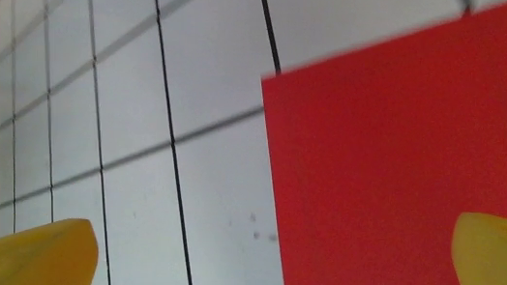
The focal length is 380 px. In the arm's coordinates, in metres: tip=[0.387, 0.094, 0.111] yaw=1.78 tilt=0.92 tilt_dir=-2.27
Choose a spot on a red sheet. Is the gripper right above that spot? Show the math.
Red sheet: at (419, 179)
Going straight down, the gripper lands at: (408, 209)
Error right in the picture ≈ 0.007 m
Error up in the picture ≈ 0.012 m
Picture right, in the arm's axes = (cos(yaw), sin(yaw)) = (cos(1.78), sin(1.78)) = (-0.208, 0.978)
Picture up, in the arm's axes = (-sin(yaw), cos(yaw)) = (-0.978, -0.208)
Move = error right × picture right + error up × picture up = 0.007 × (-0.208, 0.978) + 0.012 × (-0.978, -0.208) = (-0.013, 0.004) m
New position = tip + move = (0.387, 0.094) + (-0.013, 0.004) = (0.374, 0.098) m
Length of the move = √((-0.013)² + 0.004²) = 0.014 m
Lined up (within 0.02 m)? 0.014 < 0.02, so yes
